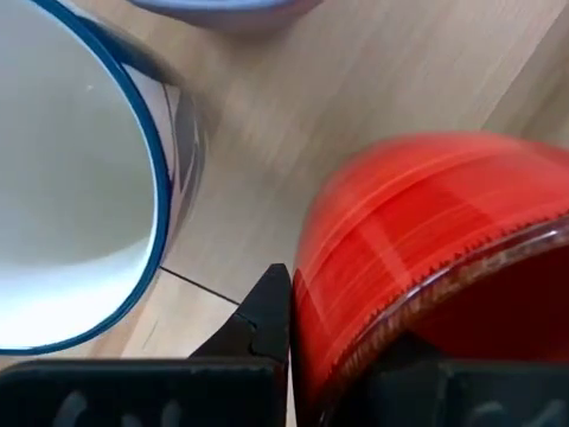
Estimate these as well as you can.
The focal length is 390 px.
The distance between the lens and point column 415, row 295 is 61 mm.
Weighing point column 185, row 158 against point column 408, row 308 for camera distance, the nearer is point column 408, row 308.
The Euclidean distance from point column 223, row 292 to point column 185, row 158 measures 118 mm.
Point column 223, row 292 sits 198 mm from the camera.
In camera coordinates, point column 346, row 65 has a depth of 170 mm.
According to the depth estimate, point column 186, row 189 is 93 mm from the camera.
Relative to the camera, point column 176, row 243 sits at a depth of 190 mm.
